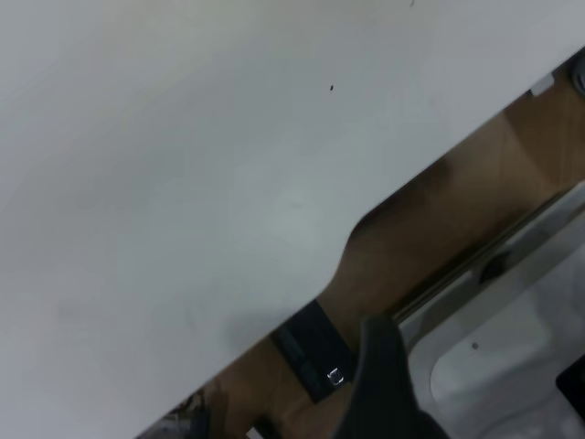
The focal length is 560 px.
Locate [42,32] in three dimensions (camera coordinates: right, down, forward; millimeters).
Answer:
(-186, -141, 411)

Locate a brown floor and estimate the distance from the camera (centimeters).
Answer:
(456, 210), 106.1 centimeters

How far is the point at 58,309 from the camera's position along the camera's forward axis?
0.39 meters

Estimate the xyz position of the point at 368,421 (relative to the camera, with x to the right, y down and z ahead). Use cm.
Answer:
(1.1, 3.0, 8.5)

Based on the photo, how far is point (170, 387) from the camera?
0.39 metres

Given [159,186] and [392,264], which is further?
[392,264]

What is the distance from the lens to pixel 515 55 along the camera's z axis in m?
0.42

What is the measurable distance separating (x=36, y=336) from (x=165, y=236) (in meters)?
0.11

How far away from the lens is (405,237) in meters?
1.05

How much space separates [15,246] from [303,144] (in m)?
0.22

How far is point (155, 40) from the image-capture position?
16.31 inches

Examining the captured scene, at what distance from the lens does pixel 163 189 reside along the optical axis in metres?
0.40

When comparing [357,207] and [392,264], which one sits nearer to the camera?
[357,207]

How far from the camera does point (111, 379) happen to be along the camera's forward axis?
0.39 metres

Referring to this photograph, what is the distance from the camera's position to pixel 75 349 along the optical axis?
39.1 cm

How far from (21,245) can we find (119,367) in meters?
0.11

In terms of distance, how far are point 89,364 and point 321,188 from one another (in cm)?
20.4
